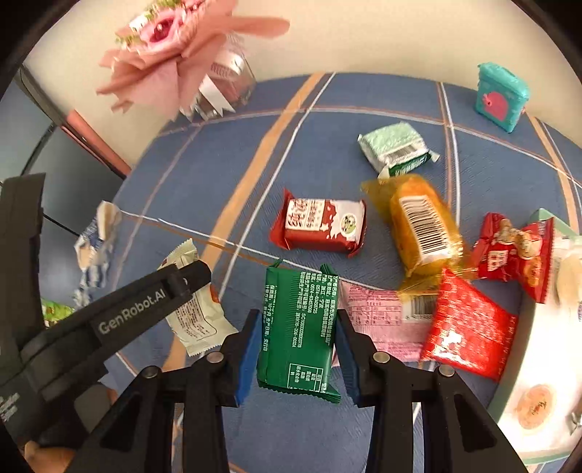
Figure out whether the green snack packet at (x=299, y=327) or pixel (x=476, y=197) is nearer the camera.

The green snack packet at (x=299, y=327)

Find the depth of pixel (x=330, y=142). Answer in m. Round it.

About 0.24 m

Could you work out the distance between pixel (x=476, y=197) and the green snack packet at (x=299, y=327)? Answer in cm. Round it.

About 21 cm

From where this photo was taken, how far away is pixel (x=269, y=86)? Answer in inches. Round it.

About 14 in

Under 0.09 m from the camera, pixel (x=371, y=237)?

No

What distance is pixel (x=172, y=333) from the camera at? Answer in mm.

About 211 mm

